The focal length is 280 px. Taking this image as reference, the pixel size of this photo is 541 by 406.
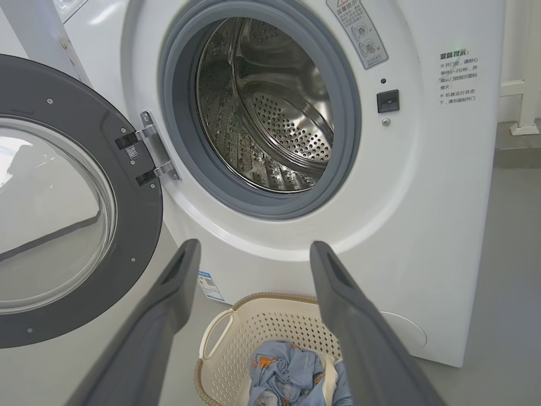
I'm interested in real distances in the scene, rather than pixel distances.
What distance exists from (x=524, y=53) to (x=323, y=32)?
0.89 metres

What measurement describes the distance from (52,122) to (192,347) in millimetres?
543

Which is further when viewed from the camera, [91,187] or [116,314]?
[116,314]

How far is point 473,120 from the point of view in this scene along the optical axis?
269 mm

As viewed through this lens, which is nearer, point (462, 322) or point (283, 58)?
point (462, 322)

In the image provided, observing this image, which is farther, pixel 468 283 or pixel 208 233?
pixel 208 233

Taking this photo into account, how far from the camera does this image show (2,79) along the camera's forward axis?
0.34 meters

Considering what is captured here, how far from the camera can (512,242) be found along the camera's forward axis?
0.68 m

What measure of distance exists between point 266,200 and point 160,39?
30.1 centimetres

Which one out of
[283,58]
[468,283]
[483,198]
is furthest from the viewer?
[283,58]

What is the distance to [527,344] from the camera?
479mm

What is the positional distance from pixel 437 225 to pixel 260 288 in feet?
1.19

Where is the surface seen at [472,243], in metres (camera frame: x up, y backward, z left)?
(-0.047, -0.333, -0.230)

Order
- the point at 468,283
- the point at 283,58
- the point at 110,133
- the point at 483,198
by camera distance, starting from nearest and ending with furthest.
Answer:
the point at 483,198
the point at 468,283
the point at 110,133
the point at 283,58

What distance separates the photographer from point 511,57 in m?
0.84

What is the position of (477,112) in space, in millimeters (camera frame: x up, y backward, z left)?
(82, -264, -188)

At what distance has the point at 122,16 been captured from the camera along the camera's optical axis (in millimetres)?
368

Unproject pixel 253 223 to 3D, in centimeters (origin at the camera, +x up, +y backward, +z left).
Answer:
(-3.9, -51.4, 3.3)

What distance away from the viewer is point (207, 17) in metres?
0.34

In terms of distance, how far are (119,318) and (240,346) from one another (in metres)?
0.45

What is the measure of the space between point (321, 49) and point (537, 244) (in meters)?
0.70

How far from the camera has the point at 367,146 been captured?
1.129ft

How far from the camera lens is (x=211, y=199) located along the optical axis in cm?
52.8
